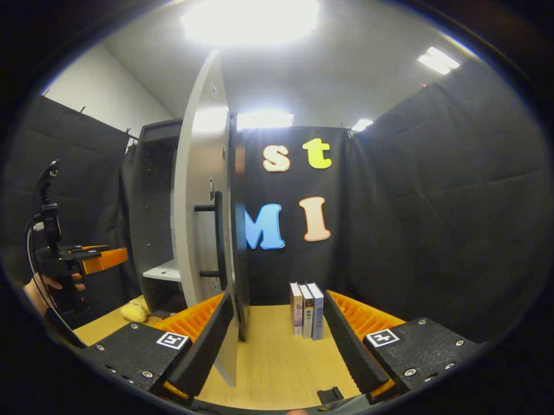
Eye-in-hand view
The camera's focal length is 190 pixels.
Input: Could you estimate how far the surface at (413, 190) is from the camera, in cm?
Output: ~63.8 cm.
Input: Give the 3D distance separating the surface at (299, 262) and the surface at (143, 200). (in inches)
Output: ~34.5 in.
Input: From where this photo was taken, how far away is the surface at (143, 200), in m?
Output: ~0.530 m.
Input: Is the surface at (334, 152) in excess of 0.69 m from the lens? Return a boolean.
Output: True
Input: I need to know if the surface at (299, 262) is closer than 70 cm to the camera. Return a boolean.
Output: False
